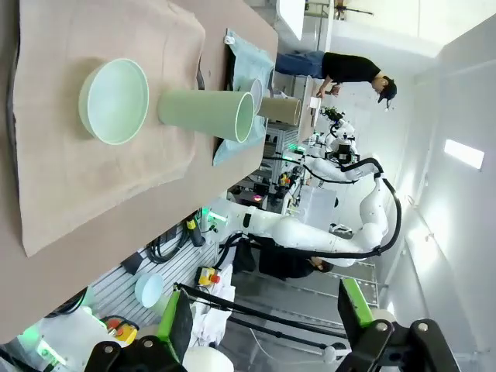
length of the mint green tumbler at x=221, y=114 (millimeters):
175
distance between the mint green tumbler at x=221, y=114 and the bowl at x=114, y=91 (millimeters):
173
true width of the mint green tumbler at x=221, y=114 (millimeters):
72
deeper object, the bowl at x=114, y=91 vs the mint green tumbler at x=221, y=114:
mint green tumbler
